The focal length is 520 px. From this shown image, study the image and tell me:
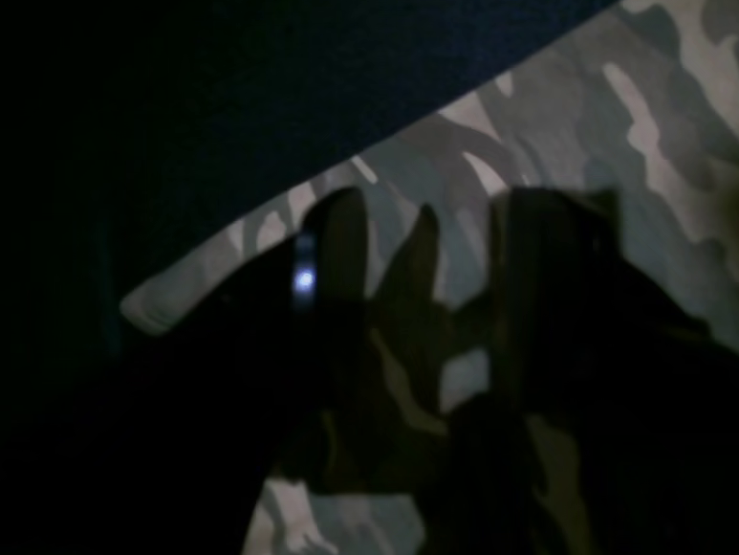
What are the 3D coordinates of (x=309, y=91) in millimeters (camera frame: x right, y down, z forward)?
(-23, -73, 208)

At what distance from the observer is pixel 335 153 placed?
0.198 meters

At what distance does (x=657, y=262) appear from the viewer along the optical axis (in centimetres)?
13.0

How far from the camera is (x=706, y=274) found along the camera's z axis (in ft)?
0.402

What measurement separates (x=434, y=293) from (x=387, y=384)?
0.034 metres

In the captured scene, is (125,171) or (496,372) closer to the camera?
(496,372)

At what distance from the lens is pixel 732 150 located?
120 mm

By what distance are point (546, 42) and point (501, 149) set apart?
0.036 metres

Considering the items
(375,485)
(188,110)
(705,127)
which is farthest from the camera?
(188,110)

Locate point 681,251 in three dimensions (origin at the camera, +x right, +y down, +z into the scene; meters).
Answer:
(0.082, -0.007, 0.126)

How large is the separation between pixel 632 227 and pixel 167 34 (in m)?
0.236

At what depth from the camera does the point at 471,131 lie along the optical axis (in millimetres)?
165

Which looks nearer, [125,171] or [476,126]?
[476,126]

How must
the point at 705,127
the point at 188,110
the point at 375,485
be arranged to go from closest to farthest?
1. the point at 705,127
2. the point at 375,485
3. the point at 188,110

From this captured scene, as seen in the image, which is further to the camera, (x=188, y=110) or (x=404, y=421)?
(x=188, y=110)

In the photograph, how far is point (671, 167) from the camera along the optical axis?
0.422 feet

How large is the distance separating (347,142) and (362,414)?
98 mm

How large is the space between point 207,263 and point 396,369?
9.0 cm

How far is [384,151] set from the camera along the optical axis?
184 mm

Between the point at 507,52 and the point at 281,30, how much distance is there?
10.4 cm

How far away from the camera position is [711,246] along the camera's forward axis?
0.122 m

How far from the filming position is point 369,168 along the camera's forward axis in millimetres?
187

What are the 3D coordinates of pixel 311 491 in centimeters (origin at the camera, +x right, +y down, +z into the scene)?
(-1.9, 7.4, 18.6)
